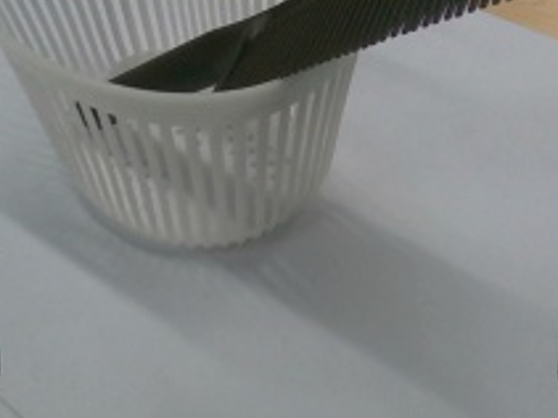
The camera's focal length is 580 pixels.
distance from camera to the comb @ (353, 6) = 16.2cm
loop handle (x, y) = not in the image
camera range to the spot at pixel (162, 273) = 23.4cm
